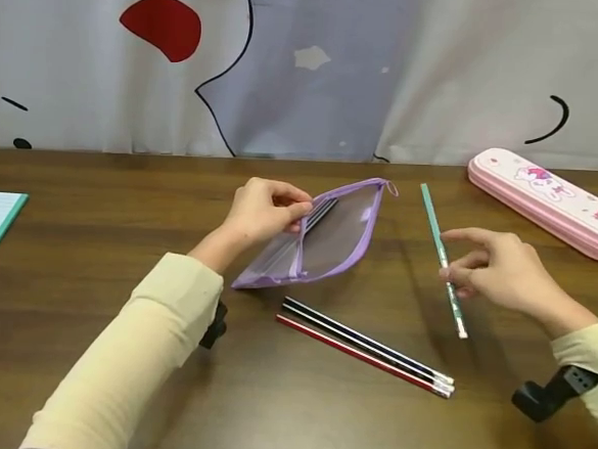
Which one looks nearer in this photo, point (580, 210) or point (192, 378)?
point (192, 378)

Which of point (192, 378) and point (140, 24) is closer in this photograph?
point (192, 378)

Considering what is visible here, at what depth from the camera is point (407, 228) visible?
27.17 inches

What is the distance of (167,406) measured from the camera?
0.49 m

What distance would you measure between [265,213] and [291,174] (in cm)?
29.8

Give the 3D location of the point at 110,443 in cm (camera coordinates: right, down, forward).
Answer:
(-12.3, 15.7, 32.7)

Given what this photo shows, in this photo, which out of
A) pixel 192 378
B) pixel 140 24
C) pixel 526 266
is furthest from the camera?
pixel 140 24

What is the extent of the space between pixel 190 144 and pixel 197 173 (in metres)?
0.06

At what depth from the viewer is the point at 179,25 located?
1.964ft

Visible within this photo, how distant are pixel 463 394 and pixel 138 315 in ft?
1.10

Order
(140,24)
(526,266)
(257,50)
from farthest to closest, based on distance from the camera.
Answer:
(257,50)
(140,24)
(526,266)

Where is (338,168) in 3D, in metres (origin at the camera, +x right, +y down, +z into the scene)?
(0.060, -0.096, 0.780)

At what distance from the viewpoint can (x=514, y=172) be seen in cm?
72.8

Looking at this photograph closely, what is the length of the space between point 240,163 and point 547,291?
1.554ft

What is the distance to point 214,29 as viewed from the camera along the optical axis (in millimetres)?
614

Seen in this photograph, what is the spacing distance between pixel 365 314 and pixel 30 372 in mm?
362

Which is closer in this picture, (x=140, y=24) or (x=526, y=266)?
(x=526, y=266)

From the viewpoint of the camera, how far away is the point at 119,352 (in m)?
0.36

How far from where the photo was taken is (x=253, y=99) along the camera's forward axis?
27.62 inches

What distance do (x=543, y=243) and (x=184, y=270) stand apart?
0.49 metres

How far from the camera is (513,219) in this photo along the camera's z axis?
2.354ft

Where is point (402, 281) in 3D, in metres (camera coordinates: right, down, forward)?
(0.121, 0.074, 0.624)

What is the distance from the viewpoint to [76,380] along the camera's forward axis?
340 millimetres
